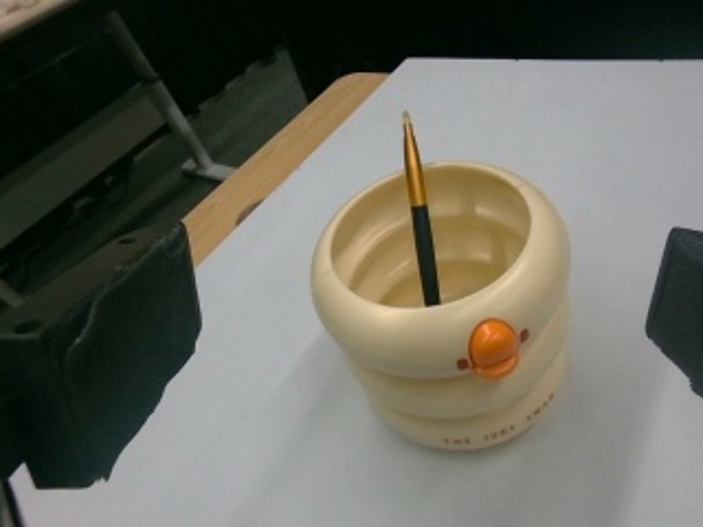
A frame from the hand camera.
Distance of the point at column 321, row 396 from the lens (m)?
Approximately 0.267m

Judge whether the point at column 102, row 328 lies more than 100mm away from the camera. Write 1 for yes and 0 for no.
0

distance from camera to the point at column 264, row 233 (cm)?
Approximately 39.0cm

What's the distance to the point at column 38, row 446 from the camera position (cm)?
Approximately 6.7cm

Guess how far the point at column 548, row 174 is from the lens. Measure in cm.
Approximately 33.4cm

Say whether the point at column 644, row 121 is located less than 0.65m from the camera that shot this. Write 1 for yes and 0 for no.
1

